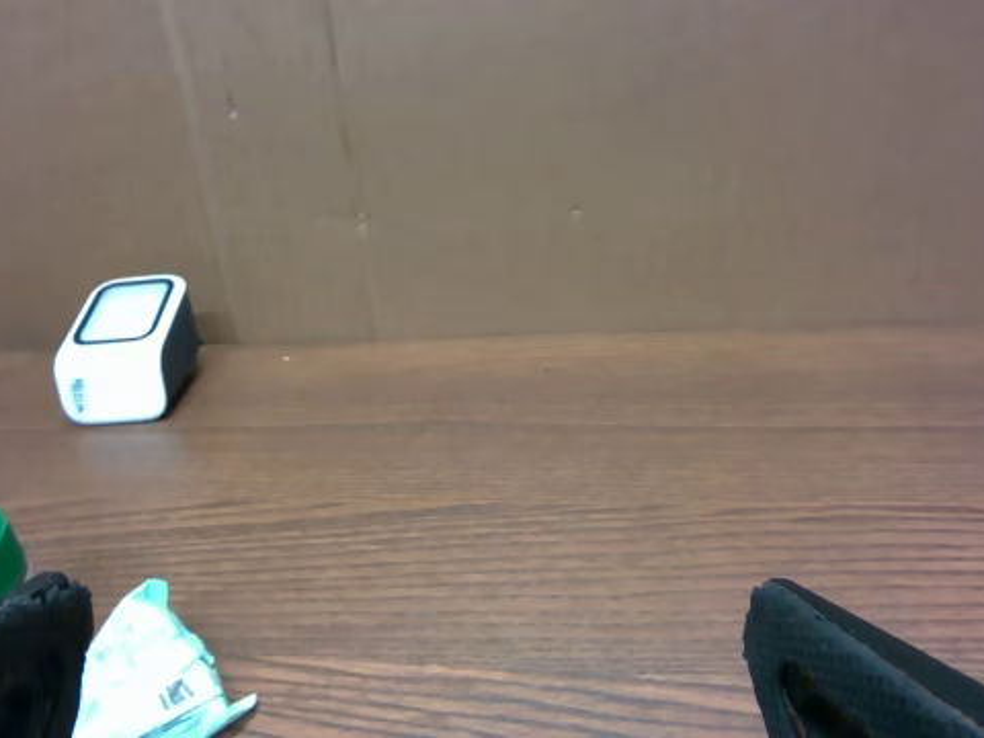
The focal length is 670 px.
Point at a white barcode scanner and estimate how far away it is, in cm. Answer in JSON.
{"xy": [124, 359], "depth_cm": 53.1}
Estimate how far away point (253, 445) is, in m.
0.50
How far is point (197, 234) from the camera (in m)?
0.65
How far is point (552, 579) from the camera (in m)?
0.35
